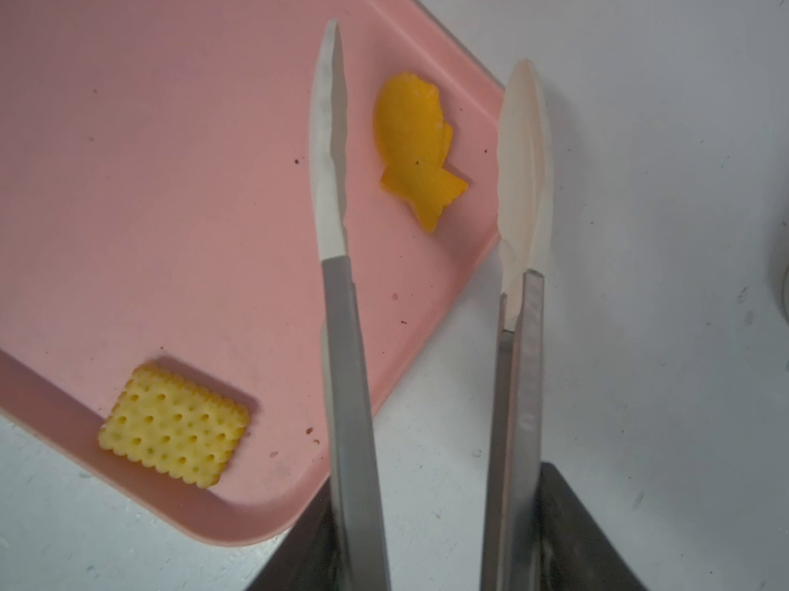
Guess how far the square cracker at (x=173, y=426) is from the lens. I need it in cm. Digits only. 14.2
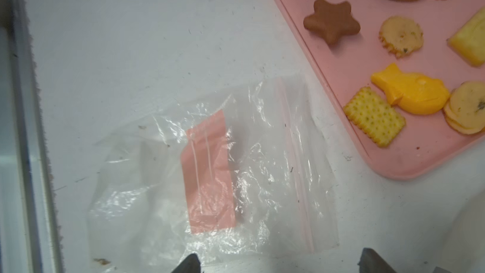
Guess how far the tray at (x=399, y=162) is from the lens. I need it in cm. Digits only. 17.2
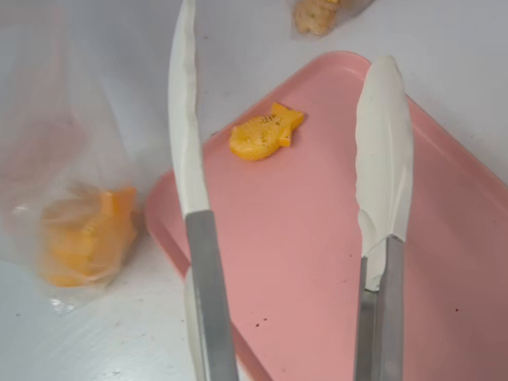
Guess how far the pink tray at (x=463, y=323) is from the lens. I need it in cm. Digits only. 23.6
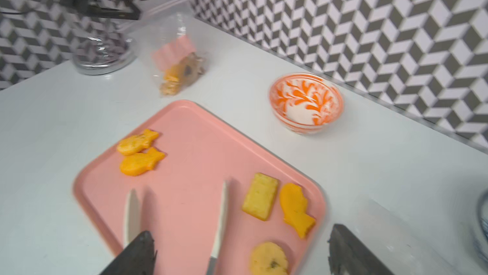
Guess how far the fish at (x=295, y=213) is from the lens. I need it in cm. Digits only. 27.9
